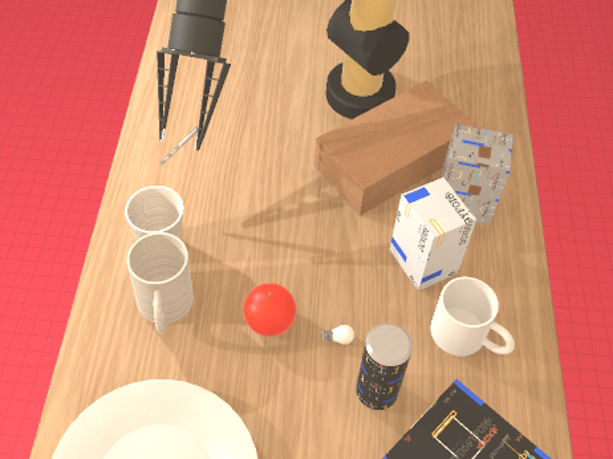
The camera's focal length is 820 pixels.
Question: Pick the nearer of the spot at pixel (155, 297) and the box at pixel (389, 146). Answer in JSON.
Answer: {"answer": "spot at pixel (155, 297)"}

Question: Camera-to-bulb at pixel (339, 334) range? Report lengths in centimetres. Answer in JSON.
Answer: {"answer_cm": 107.2}

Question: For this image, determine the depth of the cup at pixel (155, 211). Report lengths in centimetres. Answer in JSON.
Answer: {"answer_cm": 113.4}

